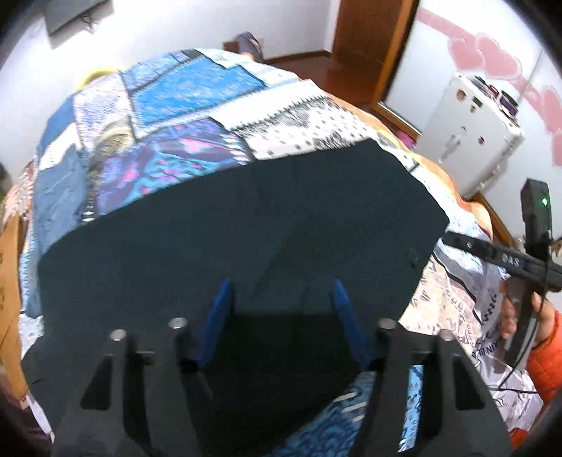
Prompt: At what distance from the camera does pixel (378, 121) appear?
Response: 0.363 m.

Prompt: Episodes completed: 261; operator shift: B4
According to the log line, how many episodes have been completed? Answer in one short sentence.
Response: 261 episodes have been completed.

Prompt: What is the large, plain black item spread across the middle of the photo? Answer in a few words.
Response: A black blanket or cloth

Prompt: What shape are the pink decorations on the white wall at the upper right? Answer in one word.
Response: Heart

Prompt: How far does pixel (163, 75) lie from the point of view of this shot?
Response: 0.395 m.

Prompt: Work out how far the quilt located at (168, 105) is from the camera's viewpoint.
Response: 0.314 m.

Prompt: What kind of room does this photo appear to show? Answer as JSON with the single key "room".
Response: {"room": "bedroom"}

